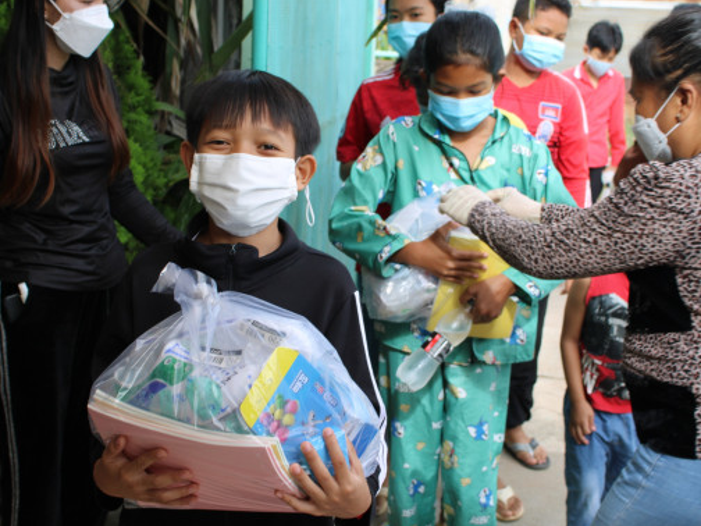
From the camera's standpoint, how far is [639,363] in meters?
1.69

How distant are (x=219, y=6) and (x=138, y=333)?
2621mm

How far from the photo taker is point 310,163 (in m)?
1.67

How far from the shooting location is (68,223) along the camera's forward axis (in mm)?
2327

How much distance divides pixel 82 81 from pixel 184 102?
58.8 inches

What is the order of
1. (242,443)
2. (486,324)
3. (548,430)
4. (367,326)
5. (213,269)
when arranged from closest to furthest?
1. (242,443)
2. (213,269)
3. (486,324)
4. (367,326)
5. (548,430)

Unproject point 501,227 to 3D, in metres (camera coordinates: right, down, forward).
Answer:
(0.33, -0.08, 1.85)

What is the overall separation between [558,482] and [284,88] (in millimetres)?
2624

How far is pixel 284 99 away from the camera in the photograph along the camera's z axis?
159cm

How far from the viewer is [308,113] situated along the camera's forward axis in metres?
1.65

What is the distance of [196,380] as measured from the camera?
1.17 m

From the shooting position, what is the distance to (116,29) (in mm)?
3359

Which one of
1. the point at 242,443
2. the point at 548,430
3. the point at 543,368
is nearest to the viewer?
the point at 242,443

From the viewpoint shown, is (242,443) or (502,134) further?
(502,134)

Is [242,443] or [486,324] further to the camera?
[486,324]

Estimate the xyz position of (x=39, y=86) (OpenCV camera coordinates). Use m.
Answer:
(-0.82, -0.46, 2.20)

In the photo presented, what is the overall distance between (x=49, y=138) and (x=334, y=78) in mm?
1808

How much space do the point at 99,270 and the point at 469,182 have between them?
1098mm

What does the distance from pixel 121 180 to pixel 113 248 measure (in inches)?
8.1

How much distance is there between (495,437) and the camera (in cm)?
255

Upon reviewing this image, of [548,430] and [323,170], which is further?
[548,430]

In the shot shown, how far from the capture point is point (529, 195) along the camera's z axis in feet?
8.13

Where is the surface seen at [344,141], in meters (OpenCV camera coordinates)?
(-0.03, -0.51, 3.51)
